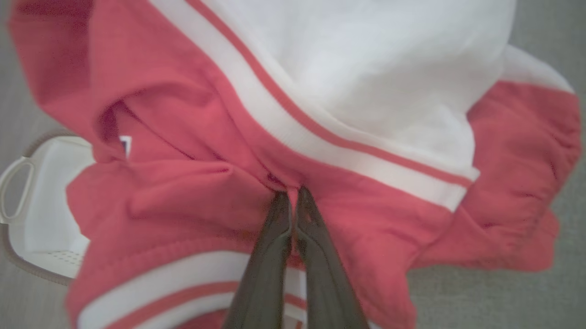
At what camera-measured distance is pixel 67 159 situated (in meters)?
0.392

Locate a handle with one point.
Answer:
(24, 191)

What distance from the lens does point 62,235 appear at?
0.385 m

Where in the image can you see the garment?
(366, 114)

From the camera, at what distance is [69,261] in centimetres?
35.5
